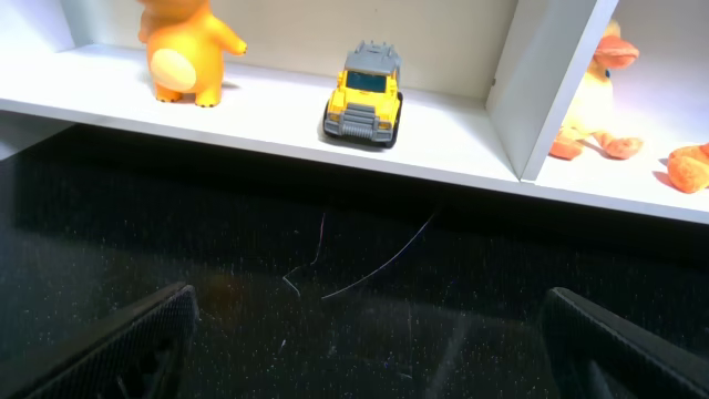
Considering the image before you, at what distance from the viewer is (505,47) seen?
0.386 m

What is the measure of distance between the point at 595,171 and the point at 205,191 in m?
0.382

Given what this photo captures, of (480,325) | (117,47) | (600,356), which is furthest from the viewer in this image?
(117,47)

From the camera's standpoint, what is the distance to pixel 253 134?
0.309 metres

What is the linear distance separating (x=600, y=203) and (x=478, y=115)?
15.6 cm

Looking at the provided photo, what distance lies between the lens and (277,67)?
0.460m

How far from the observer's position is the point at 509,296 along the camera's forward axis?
0.307m

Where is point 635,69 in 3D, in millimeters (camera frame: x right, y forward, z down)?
(298, 368, -135)

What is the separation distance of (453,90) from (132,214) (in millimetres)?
384

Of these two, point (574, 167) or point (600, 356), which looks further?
point (574, 167)

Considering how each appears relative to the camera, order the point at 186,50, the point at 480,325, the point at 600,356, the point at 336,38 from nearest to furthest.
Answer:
the point at 600,356, the point at 480,325, the point at 186,50, the point at 336,38

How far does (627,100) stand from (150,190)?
52.3 centimetres

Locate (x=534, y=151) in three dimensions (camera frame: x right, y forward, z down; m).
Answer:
(0.145, 0.276, -0.038)

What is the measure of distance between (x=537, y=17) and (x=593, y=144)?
144 mm

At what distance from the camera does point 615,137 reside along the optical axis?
34.0 cm

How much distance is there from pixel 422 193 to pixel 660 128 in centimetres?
27.6

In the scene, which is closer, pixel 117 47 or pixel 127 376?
pixel 127 376

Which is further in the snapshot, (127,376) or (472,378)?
(472,378)

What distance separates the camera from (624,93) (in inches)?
15.01

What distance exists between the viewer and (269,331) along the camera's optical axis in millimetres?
258

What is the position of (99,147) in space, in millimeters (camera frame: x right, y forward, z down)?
(-306, 440, -64)

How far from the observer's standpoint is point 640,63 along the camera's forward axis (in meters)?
0.365

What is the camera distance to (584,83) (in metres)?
0.320
